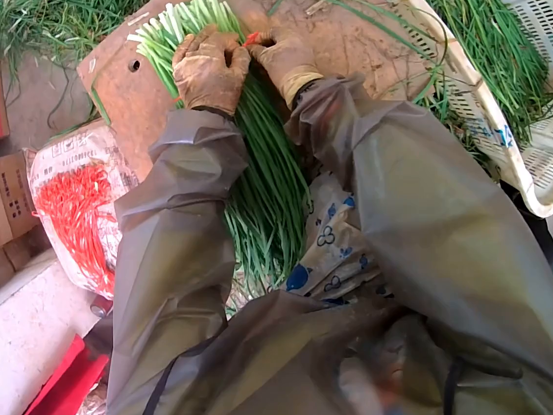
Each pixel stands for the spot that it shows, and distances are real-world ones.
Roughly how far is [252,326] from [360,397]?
14.9 cm

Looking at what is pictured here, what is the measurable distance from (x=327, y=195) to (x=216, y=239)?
146mm

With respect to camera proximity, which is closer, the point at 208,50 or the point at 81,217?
the point at 208,50

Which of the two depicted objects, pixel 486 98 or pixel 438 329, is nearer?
pixel 438 329

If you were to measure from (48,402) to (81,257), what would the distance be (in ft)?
1.458

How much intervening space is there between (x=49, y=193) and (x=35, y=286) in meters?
0.292

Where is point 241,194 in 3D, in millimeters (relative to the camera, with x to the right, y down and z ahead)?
(-50, -18, 429)

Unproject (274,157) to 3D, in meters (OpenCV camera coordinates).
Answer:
(-0.002, -0.066, 0.394)

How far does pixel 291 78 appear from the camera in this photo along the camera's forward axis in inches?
12.97

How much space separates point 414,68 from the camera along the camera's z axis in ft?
1.301

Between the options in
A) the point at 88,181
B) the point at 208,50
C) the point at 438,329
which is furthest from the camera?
the point at 88,181

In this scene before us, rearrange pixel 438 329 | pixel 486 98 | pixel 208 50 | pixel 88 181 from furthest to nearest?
pixel 88 181 > pixel 486 98 > pixel 208 50 > pixel 438 329

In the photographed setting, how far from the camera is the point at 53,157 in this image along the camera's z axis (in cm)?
63.7

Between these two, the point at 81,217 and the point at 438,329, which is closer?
the point at 438,329

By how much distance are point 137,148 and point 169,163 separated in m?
0.197

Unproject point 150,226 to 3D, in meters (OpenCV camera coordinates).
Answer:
(-0.128, 0.019, 0.288)

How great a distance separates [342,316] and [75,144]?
0.719m

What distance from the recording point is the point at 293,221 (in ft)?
1.392

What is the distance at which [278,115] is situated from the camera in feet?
1.292

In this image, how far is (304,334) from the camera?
26.4 centimetres

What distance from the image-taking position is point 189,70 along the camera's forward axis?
33.0cm

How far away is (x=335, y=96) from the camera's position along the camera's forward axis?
0.297 m

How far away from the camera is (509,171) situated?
0.428 metres
